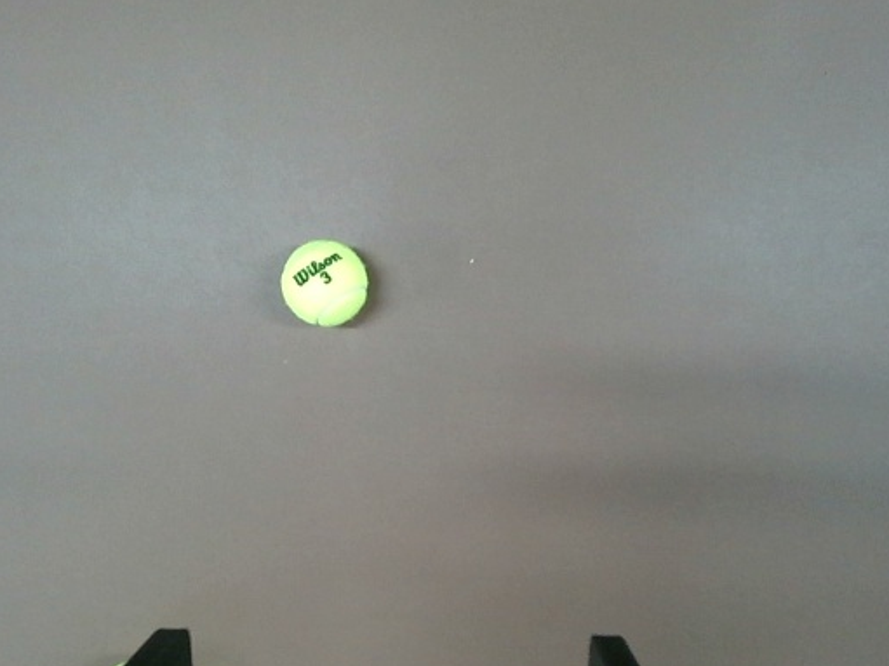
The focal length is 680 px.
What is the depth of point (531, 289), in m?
0.58
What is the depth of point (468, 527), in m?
0.62
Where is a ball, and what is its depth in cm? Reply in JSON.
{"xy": [326, 280], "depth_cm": 52.5}
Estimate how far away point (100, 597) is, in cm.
63.9
